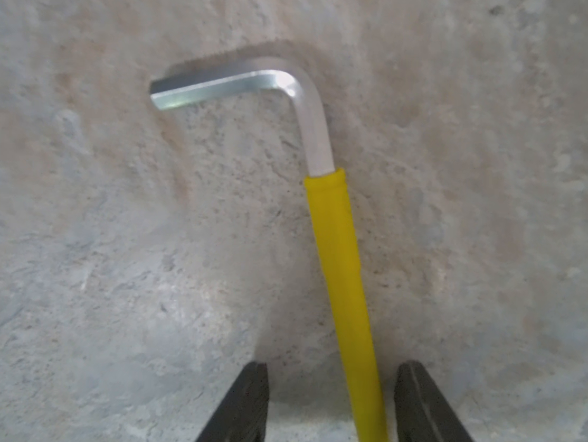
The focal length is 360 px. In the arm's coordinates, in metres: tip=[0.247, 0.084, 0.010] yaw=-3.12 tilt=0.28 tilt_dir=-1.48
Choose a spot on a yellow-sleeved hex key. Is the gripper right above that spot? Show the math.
Yellow-sleeved hex key: pixel (335, 244)
Where the gripper would land: (336, 365)
Gap right in the image ~ 0.000 m
Gap up in the image ~ 0.036 m
Image right, in the arm's axes = (cos(yaw), sin(yaw)) = (cos(-3.12), sin(-3.12)) = (-1.000, -0.022)
Image up, in the arm's axes = (-sin(yaw), cos(yaw)) = (0.022, -1.000)
Move = gap right * image right + gap up * image up = 0.000 * (-1.000, -0.022) + 0.036 * (0.022, -1.000) = (0.001, -0.036) m
Target = tip + move = (0.247, 0.084) + (0.001, -0.036) = (0.248, 0.048) m
Distance to move = sqrt(0.001**2 + (-0.036)**2) = 0.036 m
Lined up (within 0.02 m)? 0.036 >= 0.02, so no
